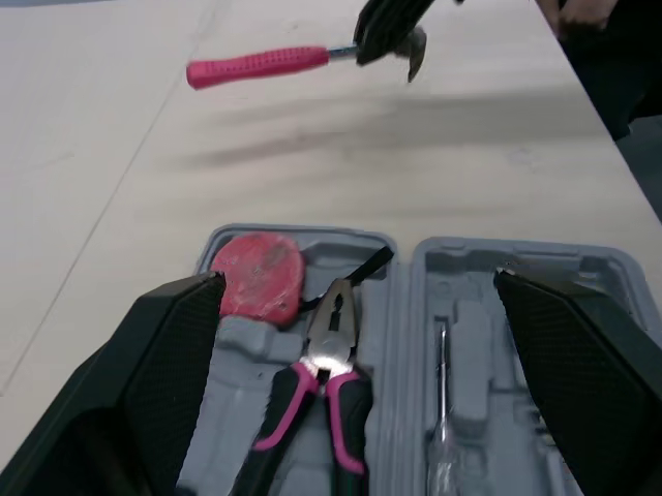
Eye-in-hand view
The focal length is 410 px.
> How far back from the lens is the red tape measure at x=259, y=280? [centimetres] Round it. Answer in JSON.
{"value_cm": 23}
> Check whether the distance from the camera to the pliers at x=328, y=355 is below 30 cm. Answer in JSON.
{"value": true}
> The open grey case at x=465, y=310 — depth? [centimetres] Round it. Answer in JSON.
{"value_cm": 21}
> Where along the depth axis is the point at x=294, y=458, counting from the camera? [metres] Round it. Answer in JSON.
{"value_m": 0.19}
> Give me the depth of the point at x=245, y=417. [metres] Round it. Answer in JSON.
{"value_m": 0.19}
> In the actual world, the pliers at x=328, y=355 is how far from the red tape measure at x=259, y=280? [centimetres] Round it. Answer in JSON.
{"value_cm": 6}
